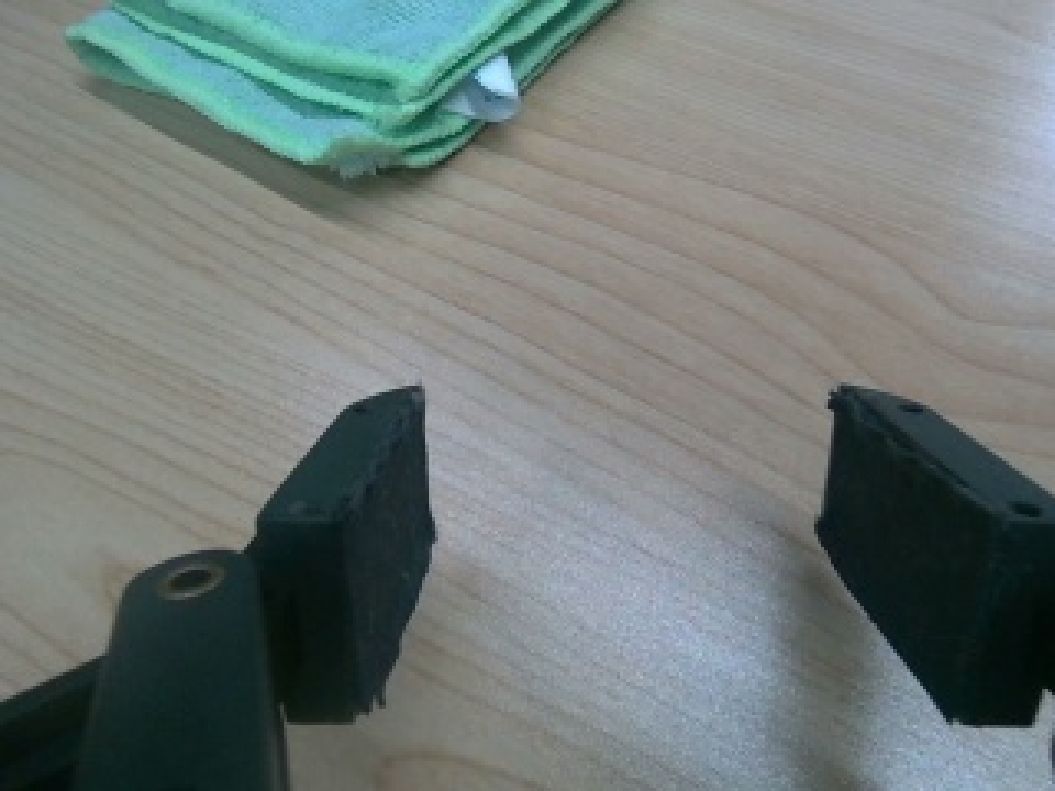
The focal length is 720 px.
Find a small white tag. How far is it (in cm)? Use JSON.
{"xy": [486, 100], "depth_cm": 17.0}
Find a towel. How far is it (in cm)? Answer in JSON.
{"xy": [337, 77], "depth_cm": 17.0}
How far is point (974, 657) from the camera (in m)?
0.07
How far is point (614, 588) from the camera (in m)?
0.11
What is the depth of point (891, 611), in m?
0.08
